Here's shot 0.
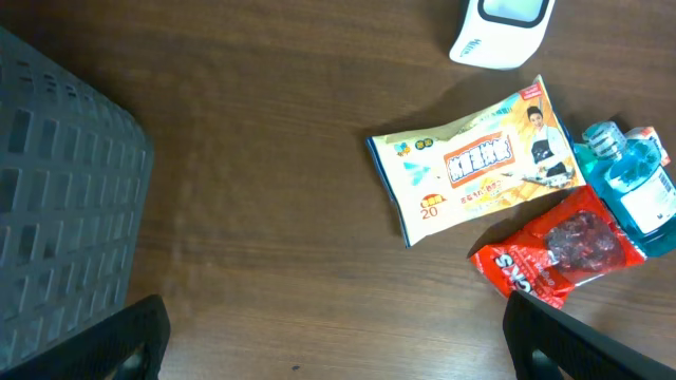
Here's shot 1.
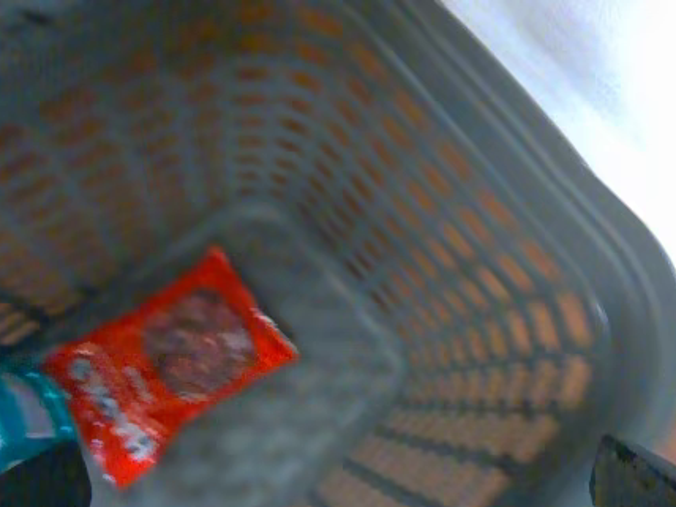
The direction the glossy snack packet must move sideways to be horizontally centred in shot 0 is left.
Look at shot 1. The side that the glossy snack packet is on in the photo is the left.
